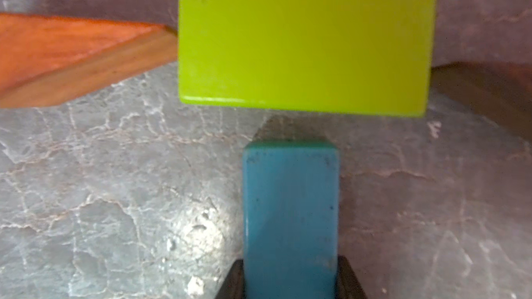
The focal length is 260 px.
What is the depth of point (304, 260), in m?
0.081
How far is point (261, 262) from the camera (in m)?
0.081
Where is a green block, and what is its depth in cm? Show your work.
Pixel: (286, 42)
Edges: (179, 39), (431, 49)
Apparent size = √((431 - 179)² + (49 - 39)²) = 252 px
True size ≈ 6.0 cm
Distance = focal length · true size / apparent size = 260 · 6.0 / 252 = 6.2 cm
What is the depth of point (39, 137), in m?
0.098
